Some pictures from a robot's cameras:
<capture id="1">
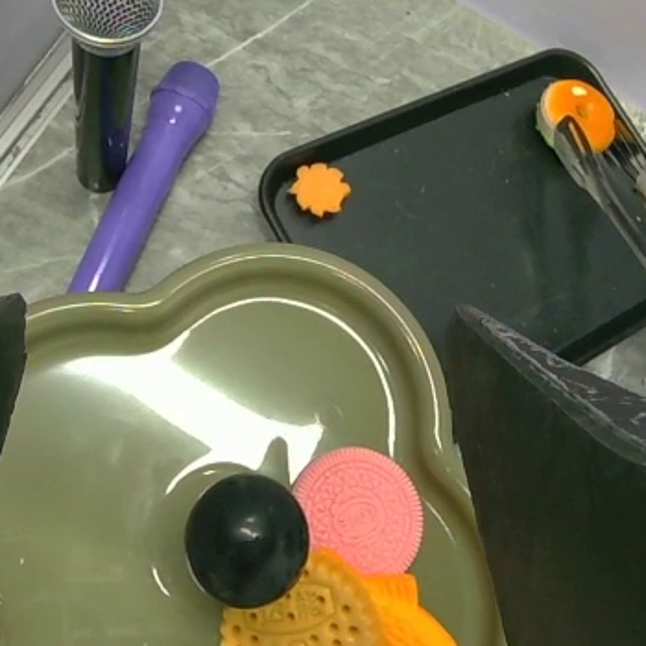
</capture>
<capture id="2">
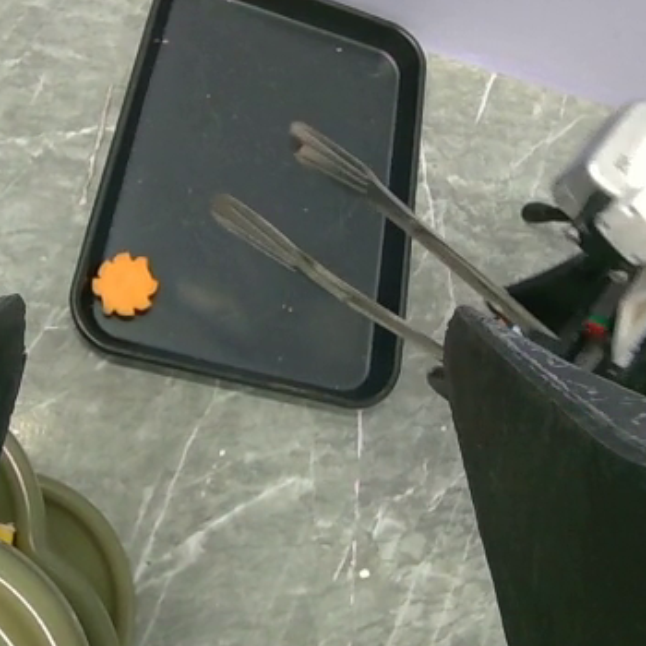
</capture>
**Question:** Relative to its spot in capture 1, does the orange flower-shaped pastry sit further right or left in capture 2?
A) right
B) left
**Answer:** B

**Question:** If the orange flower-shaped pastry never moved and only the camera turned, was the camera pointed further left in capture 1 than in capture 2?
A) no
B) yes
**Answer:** B

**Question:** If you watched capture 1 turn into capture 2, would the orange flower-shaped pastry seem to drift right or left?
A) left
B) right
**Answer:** A

